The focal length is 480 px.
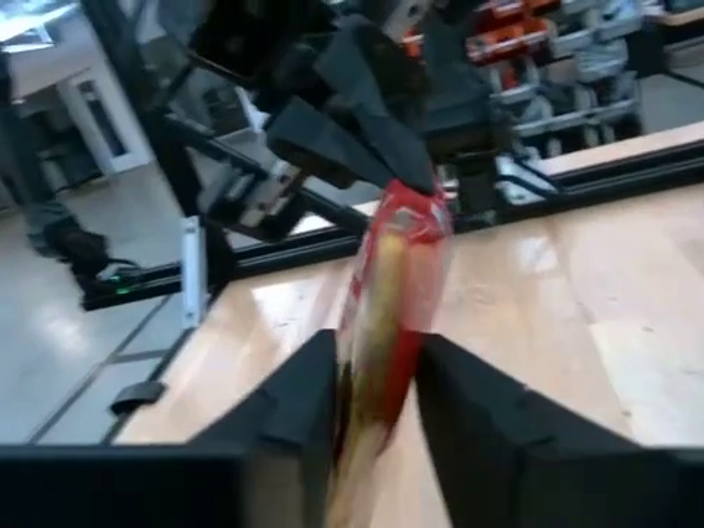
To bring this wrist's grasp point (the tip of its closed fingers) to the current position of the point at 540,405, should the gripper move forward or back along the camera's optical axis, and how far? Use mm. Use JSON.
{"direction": "back", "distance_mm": 40}

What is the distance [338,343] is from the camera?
0.322 feet

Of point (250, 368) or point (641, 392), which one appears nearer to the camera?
point (641, 392)

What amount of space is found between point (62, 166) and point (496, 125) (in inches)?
213.38

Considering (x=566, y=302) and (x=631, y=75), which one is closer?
(x=566, y=302)

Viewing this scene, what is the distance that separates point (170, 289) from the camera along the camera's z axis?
708mm

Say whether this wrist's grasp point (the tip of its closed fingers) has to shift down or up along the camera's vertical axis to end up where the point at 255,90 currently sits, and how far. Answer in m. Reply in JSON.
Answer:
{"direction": "up", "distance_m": 0.106}

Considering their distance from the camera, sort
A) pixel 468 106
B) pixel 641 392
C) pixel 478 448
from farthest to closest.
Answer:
pixel 468 106
pixel 641 392
pixel 478 448

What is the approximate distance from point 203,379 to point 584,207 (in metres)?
0.455

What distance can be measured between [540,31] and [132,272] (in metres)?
1.811

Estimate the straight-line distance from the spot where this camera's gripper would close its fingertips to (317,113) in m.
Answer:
0.133

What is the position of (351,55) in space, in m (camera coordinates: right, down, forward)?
(-0.001, -0.088, 0.200)

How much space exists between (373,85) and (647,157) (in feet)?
1.621

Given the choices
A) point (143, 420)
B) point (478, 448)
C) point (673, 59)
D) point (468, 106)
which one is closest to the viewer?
point (478, 448)

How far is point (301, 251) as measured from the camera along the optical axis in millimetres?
645

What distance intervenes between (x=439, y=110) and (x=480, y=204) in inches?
4.67

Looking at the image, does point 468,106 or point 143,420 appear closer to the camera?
point 143,420

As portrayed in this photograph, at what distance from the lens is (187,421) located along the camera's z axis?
0.423 m

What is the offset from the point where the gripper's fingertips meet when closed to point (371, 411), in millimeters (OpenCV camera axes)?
(-1, 10, -14)

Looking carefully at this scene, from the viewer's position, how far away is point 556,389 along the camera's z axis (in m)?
0.331

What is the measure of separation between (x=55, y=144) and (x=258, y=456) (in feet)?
18.920

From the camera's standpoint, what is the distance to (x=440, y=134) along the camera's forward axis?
52.7 cm

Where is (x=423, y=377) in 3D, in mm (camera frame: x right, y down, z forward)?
(14, 23, 96)

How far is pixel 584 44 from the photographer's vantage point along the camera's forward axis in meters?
1.829

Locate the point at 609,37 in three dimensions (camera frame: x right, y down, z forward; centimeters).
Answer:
(93.9, -82.9, 177.7)

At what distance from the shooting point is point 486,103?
0.515 metres

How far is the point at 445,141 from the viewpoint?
533mm
